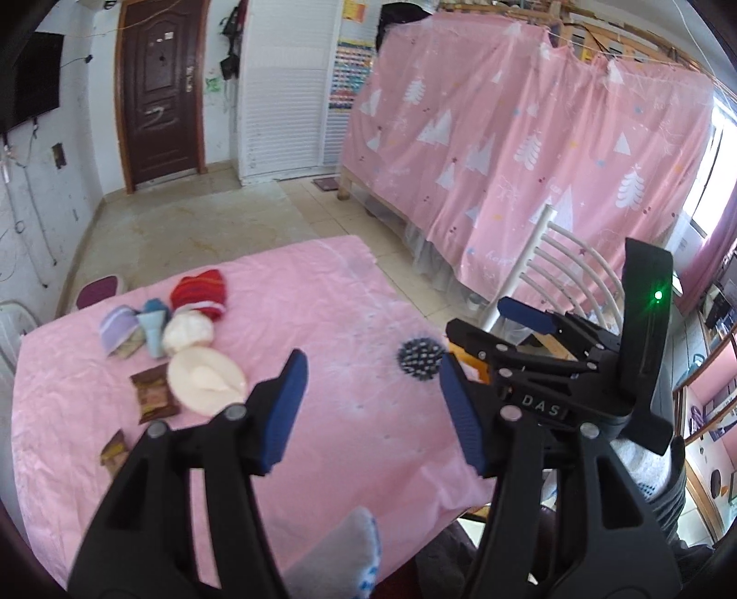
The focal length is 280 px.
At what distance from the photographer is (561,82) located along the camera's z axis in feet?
2.46

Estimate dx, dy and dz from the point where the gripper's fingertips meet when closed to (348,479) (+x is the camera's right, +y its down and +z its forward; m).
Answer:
(-0.018, 0.116, 0.059)

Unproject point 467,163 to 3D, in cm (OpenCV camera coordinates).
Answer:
(46.6, -62.4, 123.4)

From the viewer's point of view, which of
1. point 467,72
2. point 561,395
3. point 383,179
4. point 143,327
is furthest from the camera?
point 383,179

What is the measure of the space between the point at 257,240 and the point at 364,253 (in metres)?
1.43

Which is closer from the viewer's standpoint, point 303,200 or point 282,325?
point 282,325

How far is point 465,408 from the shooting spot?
0.280ft

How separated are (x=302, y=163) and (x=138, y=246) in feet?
5.19

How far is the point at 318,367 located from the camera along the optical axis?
0.26 m

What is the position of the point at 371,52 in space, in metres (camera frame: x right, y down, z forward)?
(-0.012, -2.169, 1.903)

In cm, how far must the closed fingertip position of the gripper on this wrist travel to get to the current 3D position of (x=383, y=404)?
13.4

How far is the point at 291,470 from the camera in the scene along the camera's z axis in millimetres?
187

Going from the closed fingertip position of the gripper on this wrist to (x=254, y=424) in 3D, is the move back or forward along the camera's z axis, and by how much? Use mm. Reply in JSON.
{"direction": "back", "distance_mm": 59}

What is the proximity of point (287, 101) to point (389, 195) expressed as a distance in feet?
4.13

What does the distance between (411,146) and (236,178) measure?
171.2 cm

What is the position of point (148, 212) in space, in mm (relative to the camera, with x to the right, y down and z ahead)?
(-1814, -636, 1708)

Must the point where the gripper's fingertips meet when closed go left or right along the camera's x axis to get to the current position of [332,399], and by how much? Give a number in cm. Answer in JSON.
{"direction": "left", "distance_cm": 3.5}

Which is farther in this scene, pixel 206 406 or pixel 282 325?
pixel 282 325

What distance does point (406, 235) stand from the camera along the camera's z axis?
63.57 inches

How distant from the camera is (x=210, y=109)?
1.94m

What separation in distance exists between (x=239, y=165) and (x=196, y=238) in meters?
0.87

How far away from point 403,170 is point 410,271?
23.33 inches

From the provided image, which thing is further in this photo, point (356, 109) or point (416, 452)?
point (356, 109)

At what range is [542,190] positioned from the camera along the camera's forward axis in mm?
1001

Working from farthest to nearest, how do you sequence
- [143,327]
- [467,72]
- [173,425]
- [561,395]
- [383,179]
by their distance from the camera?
[383,179] → [467,72] → [143,327] → [173,425] → [561,395]

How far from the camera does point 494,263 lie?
47.25 inches

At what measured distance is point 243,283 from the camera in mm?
327
